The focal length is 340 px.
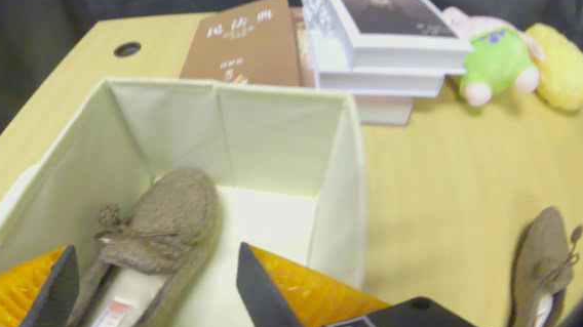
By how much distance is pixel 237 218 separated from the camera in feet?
1.032

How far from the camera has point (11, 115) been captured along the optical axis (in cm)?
55.3

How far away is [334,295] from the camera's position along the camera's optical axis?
11.1 centimetres

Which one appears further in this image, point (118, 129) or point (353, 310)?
point (118, 129)

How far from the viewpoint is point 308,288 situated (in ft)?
0.377

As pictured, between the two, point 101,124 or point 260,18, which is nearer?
point 101,124

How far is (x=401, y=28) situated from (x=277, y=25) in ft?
0.598

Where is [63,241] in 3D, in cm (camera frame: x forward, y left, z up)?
(20.4, 16.3, -7.4)

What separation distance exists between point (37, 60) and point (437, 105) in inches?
33.07

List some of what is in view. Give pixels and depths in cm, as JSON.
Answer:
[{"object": "small bow", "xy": [129, 243], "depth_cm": 23.7}]

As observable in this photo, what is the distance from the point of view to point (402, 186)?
15.15 inches

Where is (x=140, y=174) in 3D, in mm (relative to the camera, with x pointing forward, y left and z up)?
(301, 144, -15)

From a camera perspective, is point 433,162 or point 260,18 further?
point 260,18

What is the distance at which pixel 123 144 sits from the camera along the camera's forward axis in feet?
0.869

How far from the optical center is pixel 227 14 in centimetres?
53.5

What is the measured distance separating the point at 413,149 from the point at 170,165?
0.294m

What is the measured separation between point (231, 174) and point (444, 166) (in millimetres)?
271

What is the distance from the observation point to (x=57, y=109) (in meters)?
0.454
